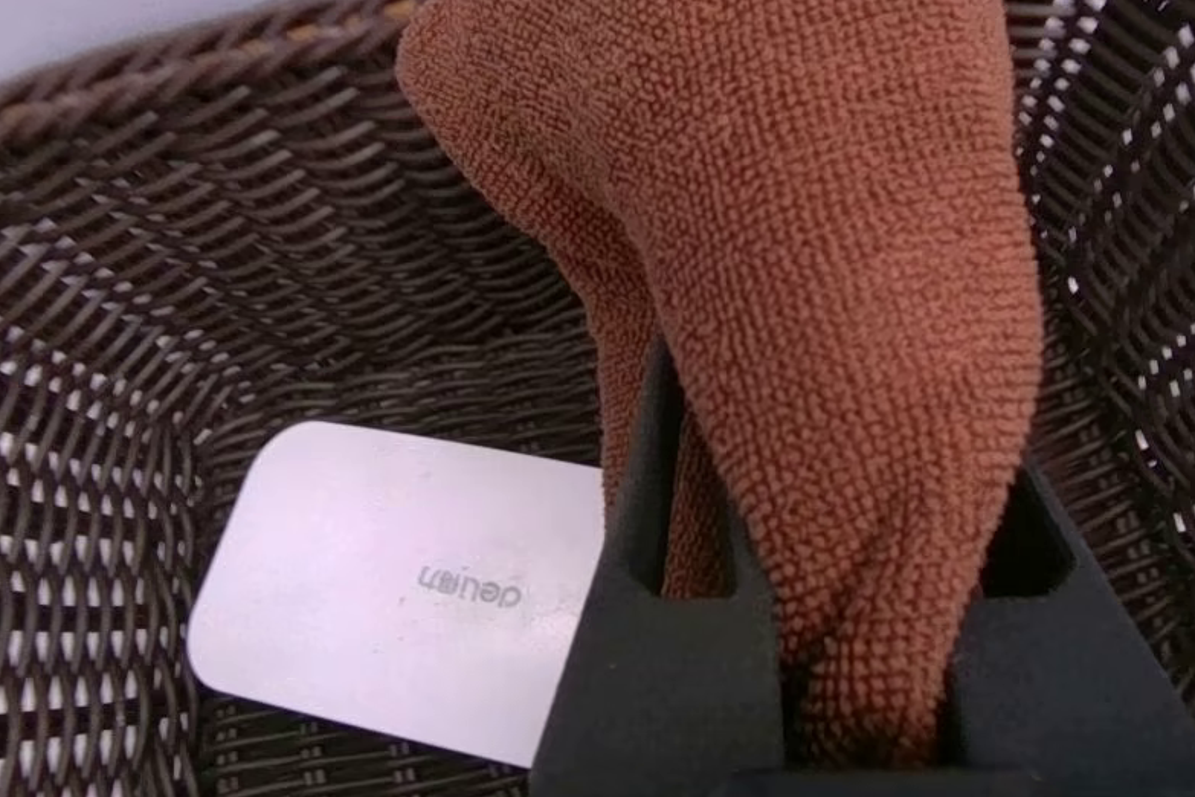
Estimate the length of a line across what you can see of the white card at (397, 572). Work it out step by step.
Real span ≈ 5.8 cm
Endpoints: (360, 725), (431, 439)
Span in pixels = √((431 - 360)² + (725 - 439)²) = 295 px
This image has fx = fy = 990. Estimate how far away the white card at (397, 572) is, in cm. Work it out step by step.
Depth = focal length · real span / span in pixels = 990 · 5.8 / 295 = 19.5 cm
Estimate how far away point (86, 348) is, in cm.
23.0
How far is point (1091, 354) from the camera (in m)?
0.236
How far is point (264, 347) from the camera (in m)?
0.258
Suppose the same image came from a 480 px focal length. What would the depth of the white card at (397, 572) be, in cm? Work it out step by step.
Depth = focal length · real span / span in pixels = 480 · 5.8 / 295 = 9.4 cm
